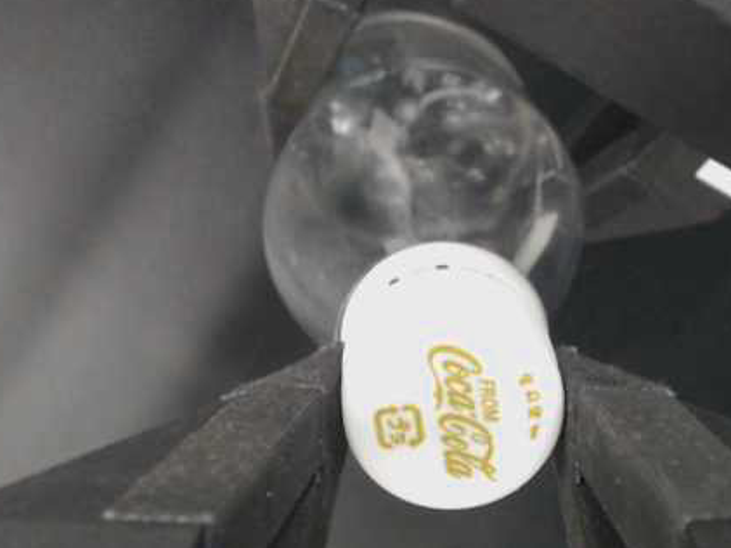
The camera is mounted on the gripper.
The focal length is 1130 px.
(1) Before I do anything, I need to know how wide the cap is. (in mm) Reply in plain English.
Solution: The true width of the cap is 27 mm.
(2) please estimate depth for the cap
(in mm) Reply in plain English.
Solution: Seen from the camera, the cap lies at a depth of 142 mm.
